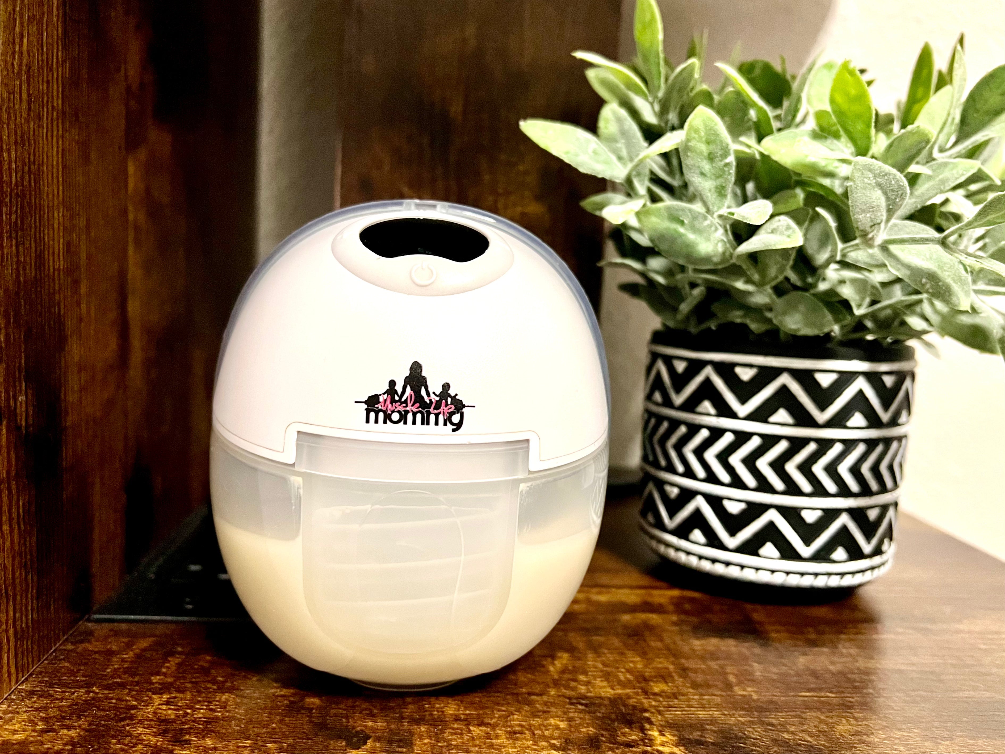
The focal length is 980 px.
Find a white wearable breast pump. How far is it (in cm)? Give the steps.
Location: (407, 442)
Edge pixels: (399, 688), (423, 205)
Apparent span = sqrt((423 - 399)**2 + (688 - 205)**2) = 484 px
Actual span ~ 12.0 cm
Depth = focal length * actual span / apparent span = 980 * 12.0 / 484 = 24.3 cm
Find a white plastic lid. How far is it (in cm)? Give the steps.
Location: (412, 339)
Edge pixels: (225, 333), (602, 345)
Apparent span = sqrt((602 - 225)**2 + (345 - 333)**2) = 377 px
Actual span ~ 9.4 cm
Depth = focal length * actual span / apparent span = 980 * 9.4 / 377 = 24.4 cm
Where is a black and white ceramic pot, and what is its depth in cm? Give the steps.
Location: (774, 457)
Edge pixels: (643, 437), (899, 478)
Apparent span = sqrt((899 - 643)**2 + (478 - 437)**2) = 259 px
Actual span ~ 8.4 cm
Depth = focal length * actual span / apparent span = 980 * 8.4 / 259 = 31.8 cm
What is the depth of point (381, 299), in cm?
24.0
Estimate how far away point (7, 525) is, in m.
0.241
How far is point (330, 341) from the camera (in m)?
0.238
